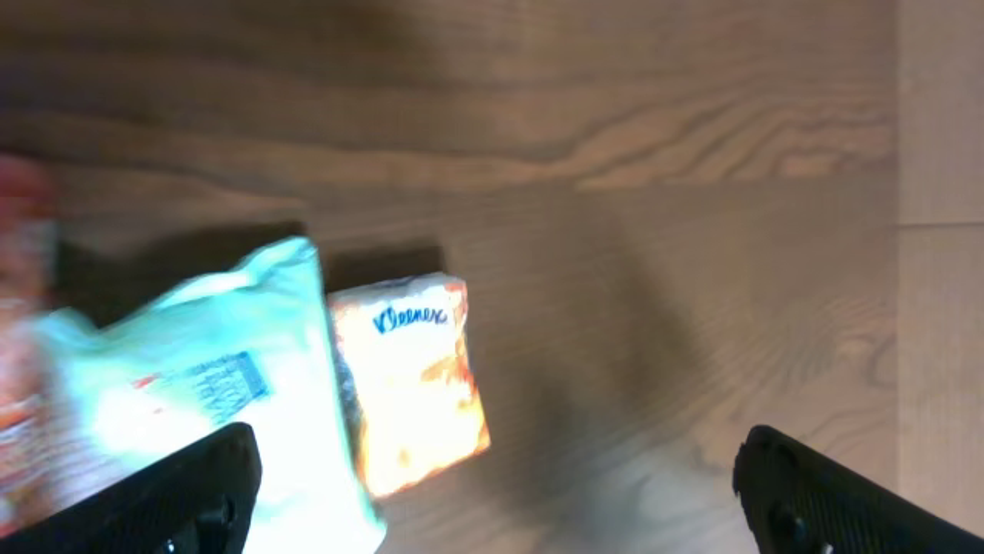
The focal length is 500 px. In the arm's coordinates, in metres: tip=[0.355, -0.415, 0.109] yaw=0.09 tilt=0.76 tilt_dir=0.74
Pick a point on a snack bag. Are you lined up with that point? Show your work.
Snack bag: pixel (402, 351)
Where the gripper would land if lowered straight down: (329, 371)
Gap right in the image ≈ 0.025 m
Gap up in the image ≈ 0.005 m
Image right, in the arm's axes = (cos(yaw), sin(yaw)) = (cos(0.09), sin(0.09)) = (0.996, 0.090)
Image up, in the arm's axes = (-sin(yaw), cos(yaw)) = (-0.090, 0.996)
Move = gap right × image right + gap up × image up = 0.025 × (0.996, 0.090) + 0.005 × (-0.090, 0.996) = (0.024, 0.007) m
Goal = tip + move = (0.355, -0.415) + (0.024, 0.007) = (0.379, -0.408) m
Length of the move = √(0.024² + 0.007²) = 0.025 m
Lined up (within 0.02 m)? 0.025 ≥ 0.02, so no
